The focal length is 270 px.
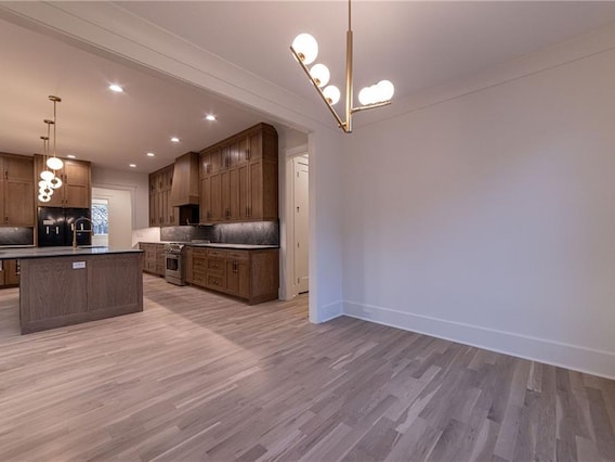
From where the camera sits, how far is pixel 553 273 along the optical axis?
2334mm

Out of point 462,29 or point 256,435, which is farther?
point 462,29

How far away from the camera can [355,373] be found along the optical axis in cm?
230

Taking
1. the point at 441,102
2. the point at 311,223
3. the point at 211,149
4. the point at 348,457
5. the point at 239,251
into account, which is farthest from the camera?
the point at 211,149

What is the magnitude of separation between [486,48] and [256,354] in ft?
11.9

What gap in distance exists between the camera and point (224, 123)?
457 centimetres

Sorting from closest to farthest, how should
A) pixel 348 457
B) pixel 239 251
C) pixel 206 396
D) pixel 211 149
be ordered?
1. pixel 348 457
2. pixel 206 396
3. pixel 239 251
4. pixel 211 149

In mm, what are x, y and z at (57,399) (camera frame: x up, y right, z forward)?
(-1234, -1819, 2082)

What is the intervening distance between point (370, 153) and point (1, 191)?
8153 mm

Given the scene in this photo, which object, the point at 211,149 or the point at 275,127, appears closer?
the point at 275,127

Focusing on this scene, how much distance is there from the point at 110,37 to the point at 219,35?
788mm

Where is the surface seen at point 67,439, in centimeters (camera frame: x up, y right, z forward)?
(-123, -141, 167)

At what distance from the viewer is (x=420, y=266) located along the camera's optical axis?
3.19 metres

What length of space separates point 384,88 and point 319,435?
7.24ft

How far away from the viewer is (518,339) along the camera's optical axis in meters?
2.51

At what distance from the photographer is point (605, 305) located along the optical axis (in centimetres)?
211

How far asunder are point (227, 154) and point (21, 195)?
204 inches

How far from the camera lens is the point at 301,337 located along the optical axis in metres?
3.10

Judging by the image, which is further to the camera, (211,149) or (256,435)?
(211,149)

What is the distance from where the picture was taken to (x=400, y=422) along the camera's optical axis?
1707 millimetres

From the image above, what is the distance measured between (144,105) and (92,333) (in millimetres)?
3025

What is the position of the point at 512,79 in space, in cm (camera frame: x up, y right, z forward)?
(148, 201, 253)

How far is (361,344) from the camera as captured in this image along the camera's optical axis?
9.49 ft
